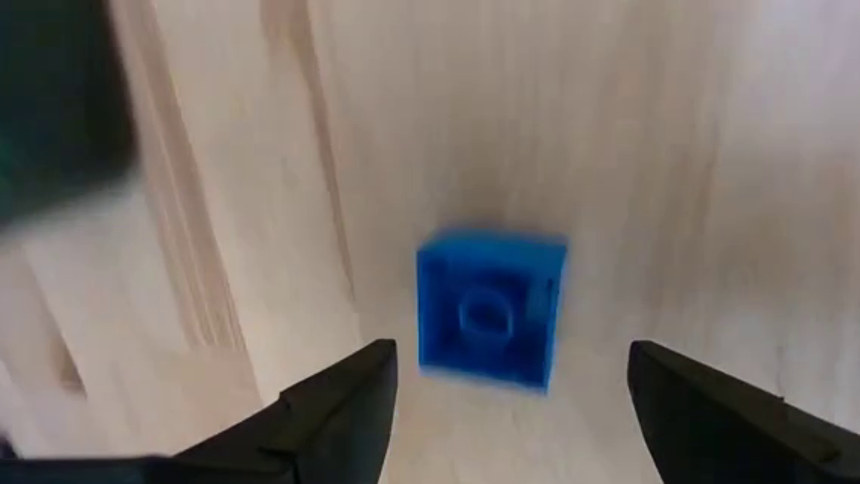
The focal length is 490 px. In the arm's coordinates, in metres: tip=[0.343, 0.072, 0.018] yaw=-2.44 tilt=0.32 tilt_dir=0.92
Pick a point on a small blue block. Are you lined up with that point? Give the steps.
Small blue block: pixel (490, 273)
Spot straight below the gripper: (526, 339)
Offset right in the picture ≈ -0.009 m
Offset up in the picture ≈ 0.016 m
Picture right, in the arm's axes = (cos(yaw), sin(yaw)) = (cos(-2.44), sin(-2.44)) = (-0.764, -0.645)
Picture up, in the arm's axes = (-sin(yaw), cos(yaw)) = (0.645, -0.764)
Move = offset right × picture right + offset up × picture up = -0.009 × (-0.764, -0.645) + 0.016 × (0.645, -0.764) = (0.017, -0.006) m
Target = tip + move = (0.343, 0.072) + (0.017, -0.006) = (0.360, 0.066) m
Length of the move = √(0.017² + (-0.006)²) = 0.018 m
Lined up (within 0.02 m)? 0.018 < 0.02, so yes
